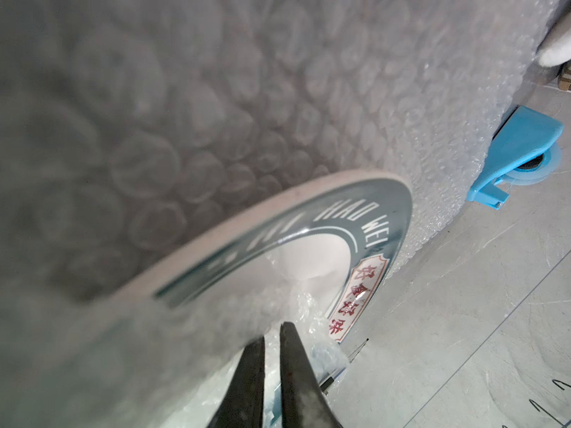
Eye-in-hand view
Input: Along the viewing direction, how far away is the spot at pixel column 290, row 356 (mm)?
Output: 80 millimeters
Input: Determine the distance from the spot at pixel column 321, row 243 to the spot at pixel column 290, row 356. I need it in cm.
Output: 3.7 centimeters
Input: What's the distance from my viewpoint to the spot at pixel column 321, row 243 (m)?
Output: 0.088 meters
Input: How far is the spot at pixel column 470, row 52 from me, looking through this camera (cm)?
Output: 8.7 centimeters
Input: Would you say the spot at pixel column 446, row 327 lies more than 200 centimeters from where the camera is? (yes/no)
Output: no
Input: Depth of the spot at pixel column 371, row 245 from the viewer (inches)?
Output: 4.5 inches
